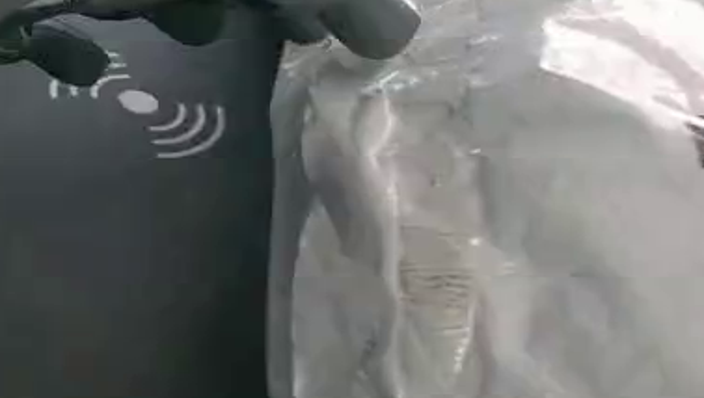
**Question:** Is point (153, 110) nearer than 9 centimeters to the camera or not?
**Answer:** no

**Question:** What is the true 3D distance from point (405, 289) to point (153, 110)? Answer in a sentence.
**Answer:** distance from point (405, 289) to point (153, 110) is roughly 13.7 centimeters

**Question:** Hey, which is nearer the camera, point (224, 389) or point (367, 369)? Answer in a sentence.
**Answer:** Comparing point (224, 389) with point (367, 369), the nearer to the camera is point (367, 369).

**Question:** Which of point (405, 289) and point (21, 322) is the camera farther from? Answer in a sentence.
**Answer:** Seen from the camera, of point (405, 289) and point (21, 322) the further one is point (21, 322).

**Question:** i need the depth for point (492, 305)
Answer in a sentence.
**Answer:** The range from the camera to point (492, 305) is 11.9 centimeters.

